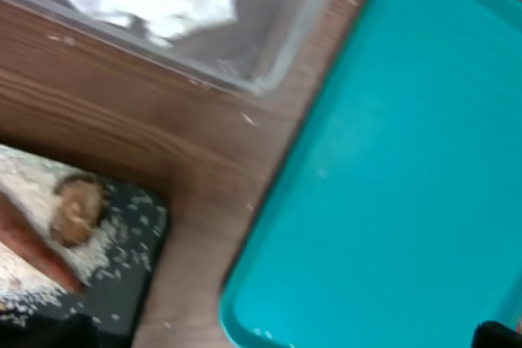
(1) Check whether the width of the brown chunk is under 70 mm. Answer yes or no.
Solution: yes
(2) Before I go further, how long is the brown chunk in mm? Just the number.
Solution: 62
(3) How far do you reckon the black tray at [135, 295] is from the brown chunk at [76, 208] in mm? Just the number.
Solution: 102
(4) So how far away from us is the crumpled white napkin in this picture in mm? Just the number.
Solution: 306
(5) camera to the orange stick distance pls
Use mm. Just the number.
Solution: 330
